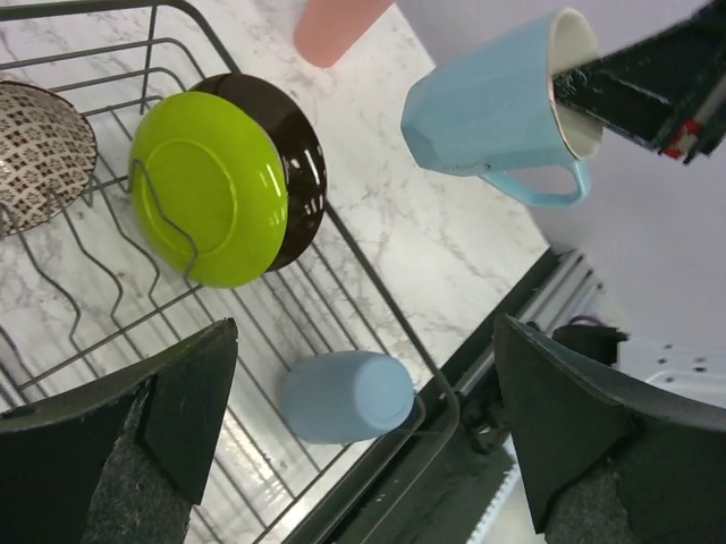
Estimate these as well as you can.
> Is 130 millimetres more than the distance from the fingertips to the lime green plate near <205, 167>?
no
> gap between jaw tips and the patterned bowl near <49, 152> in mm?
The straight-line distance between the gripper tips and the patterned bowl near <49, 152> is 302 millimetres.
> Along the gripper's forward direction, how far do the fingertips have left to the dark plate near <258, 96> in mm?
Projected onto the approach axis, the distance from the fingertips to the dark plate near <258, 96> comes to 223 millimetres.
> Would the gripper have to move left or right to meet the dark plate near <258, 96>?
To line up with the dark plate near <258, 96>, the gripper must shift left.
